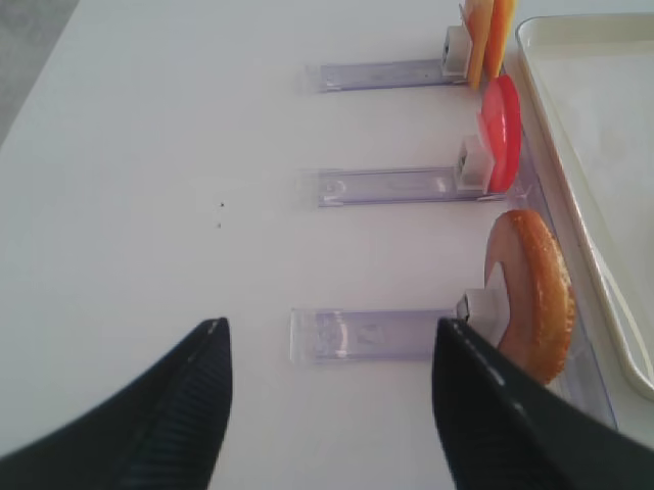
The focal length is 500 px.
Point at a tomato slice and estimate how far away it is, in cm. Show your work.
Location: (501, 123)
Edges: (497, 78), (504, 191)
Size in the image = √((504 - 497)² + (191 - 78)²) = 113 px
Actual size ≈ 7.8 cm
Distance = focal length × actual size / size in the image = 500 × 7.8 / 113 = 34.5 cm
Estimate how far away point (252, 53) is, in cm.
51.6
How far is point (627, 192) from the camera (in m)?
0.382
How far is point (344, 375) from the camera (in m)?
0.315
